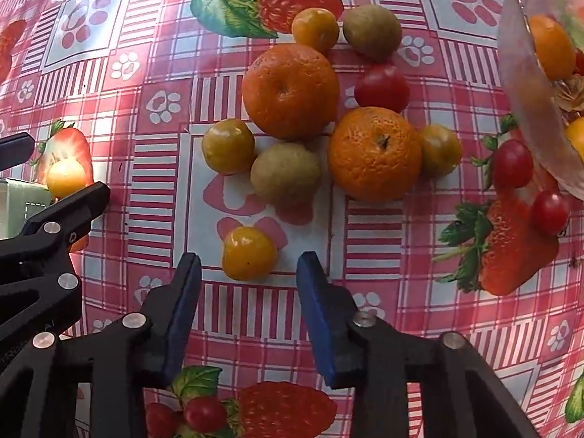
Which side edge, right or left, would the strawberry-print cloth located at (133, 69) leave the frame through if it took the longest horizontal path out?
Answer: Right
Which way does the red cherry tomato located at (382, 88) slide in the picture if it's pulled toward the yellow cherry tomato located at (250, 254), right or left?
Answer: Left
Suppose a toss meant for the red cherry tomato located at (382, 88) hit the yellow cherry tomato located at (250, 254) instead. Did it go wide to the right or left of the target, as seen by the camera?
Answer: Left
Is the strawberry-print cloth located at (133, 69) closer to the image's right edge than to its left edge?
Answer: No
